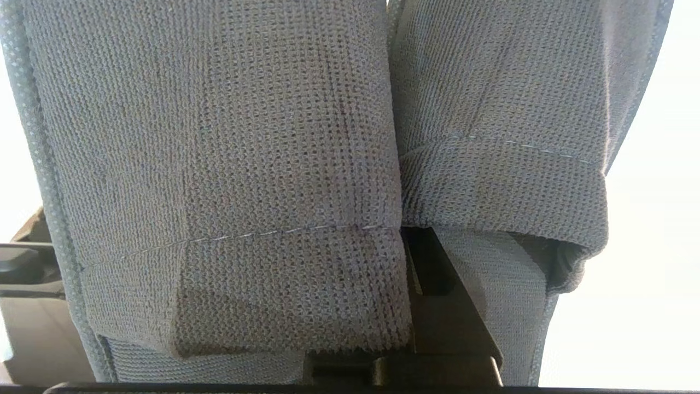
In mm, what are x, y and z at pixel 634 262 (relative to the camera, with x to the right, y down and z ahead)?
(437, 103, 534)

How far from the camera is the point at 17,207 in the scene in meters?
0.493

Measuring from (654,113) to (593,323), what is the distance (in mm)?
343

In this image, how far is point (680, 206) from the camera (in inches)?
19.63

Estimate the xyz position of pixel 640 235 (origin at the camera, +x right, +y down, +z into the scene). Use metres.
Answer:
(0.431, 0.059, 0.516)

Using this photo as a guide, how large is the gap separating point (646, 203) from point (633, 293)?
0.160m

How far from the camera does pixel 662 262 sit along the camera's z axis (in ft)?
1.751

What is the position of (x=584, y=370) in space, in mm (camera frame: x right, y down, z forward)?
(420, 313, 622)

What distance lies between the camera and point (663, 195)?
492 millimetres

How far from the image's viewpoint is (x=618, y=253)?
1.732 feet

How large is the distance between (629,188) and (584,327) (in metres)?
0.248

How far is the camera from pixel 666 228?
51.2 cm

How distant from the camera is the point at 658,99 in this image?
17.33 inches

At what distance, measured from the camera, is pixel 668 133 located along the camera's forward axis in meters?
0.460

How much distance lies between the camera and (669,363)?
0.606 metres
